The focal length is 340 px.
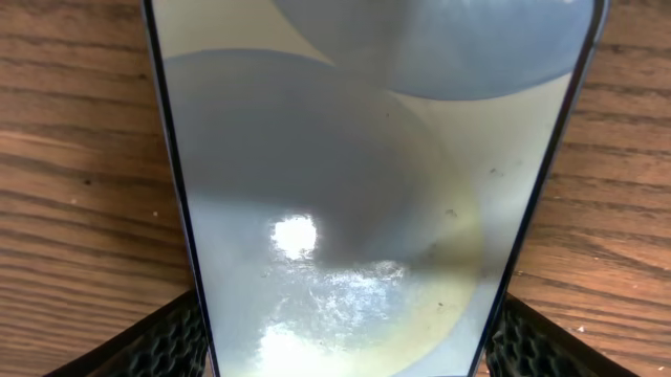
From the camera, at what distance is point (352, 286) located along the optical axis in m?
0.084

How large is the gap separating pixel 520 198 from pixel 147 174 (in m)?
0.084

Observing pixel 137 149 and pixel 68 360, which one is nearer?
pixel 137 149

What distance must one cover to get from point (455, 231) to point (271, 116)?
0.048 meters

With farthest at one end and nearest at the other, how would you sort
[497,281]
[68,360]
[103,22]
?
[68,360], [497,281], [103,22]

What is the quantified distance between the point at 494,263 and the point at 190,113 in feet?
0.250

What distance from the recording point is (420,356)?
0.095m

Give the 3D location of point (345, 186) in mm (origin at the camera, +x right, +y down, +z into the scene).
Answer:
(2, 0, 73)

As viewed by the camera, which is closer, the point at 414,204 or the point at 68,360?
the point at 414,204

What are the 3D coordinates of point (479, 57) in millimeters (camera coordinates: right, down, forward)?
(25, -24, 60)

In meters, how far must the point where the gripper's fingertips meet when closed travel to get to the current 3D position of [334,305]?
0.009

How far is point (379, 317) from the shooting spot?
3.49 inches

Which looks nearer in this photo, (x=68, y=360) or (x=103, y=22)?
(x=103, y=22)

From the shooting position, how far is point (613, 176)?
0.256 feet

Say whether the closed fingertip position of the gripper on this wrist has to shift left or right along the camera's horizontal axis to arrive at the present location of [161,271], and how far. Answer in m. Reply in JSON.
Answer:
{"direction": "left", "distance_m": 0.046}

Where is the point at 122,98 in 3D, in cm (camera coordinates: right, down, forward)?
(-4.4, -1.9, 7.0)

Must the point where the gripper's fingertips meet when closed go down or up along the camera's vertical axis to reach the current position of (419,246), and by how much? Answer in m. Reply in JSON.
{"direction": "up", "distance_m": 0.020}

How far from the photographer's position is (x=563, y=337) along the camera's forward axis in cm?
6.7

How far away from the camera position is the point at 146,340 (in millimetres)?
65

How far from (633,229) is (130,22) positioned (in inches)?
4.82

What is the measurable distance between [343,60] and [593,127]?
2.21 inches

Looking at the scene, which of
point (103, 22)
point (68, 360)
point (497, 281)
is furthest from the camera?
point (68, 360)

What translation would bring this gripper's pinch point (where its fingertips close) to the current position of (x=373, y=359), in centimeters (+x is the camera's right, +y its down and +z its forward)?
(1.1, 1.4, 0.0)

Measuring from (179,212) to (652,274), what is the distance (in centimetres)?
12.5

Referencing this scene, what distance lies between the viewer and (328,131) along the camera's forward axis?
2.66 inches

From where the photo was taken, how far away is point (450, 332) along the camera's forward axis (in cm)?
9.1

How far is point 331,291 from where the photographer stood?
85 mm
